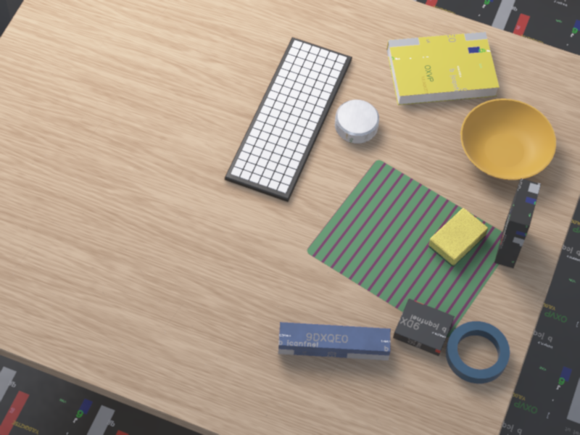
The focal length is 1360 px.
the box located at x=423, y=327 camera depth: 2.4 meters.
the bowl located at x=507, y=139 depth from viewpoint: 2.7 meters.
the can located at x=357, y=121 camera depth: 2.6 meters.
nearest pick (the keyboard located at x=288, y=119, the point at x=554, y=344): The keyboard located at x=288, y=119.
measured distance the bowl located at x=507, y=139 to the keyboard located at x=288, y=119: 0.4 meters.
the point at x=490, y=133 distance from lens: 2.7 meters.
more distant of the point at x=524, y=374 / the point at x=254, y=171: The point at x=524, y=374.
